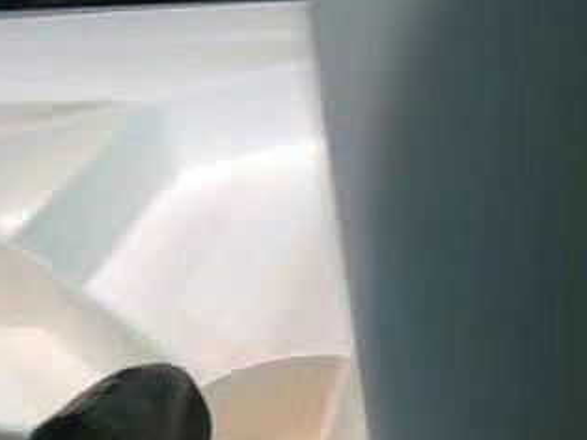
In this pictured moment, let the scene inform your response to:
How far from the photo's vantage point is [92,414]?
0.272 feet

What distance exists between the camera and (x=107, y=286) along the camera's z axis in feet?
0.733

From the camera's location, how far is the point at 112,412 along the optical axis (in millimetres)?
83

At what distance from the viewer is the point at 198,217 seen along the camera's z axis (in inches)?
10.21

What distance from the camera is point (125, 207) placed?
261mm
